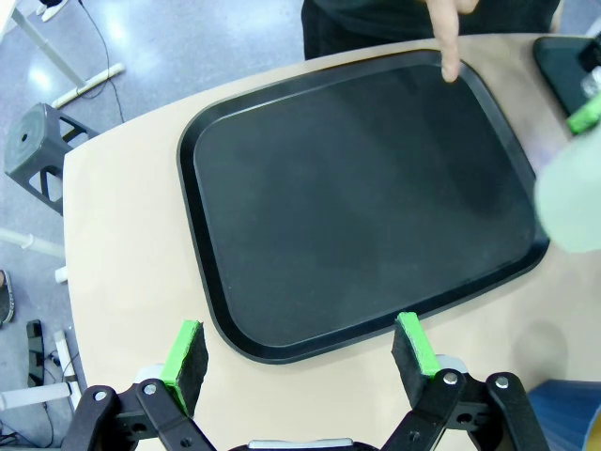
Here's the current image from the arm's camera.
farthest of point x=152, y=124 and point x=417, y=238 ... point x=152, y=124
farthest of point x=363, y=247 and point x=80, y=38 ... point x=80, y=38
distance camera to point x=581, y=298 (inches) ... 10.7
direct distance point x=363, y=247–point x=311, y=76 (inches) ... 7.5
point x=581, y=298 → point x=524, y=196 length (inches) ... 5.2
